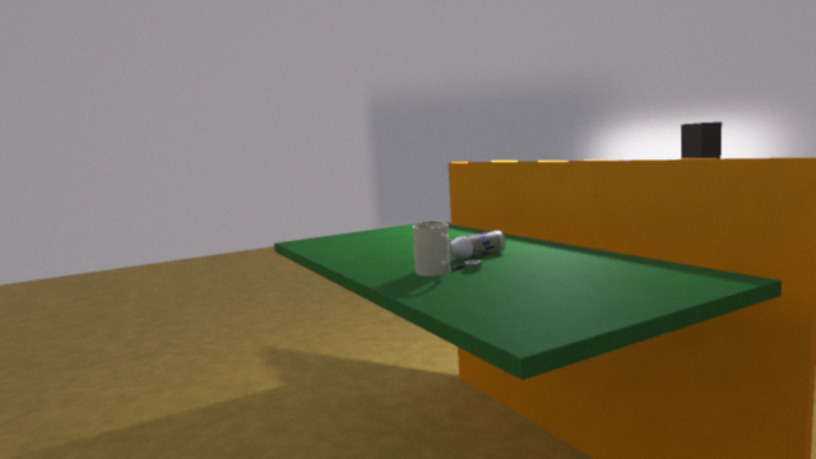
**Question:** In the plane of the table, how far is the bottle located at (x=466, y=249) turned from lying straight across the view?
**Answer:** About 31 degrees

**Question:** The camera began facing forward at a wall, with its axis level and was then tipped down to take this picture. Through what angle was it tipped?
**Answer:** About 9 degrees

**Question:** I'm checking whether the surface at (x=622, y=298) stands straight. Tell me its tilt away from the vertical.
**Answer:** About 90 degrees

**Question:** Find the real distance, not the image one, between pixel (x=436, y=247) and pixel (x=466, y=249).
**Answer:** About 15.0 centimeters

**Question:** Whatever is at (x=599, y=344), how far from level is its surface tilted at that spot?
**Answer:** About 90 degrees

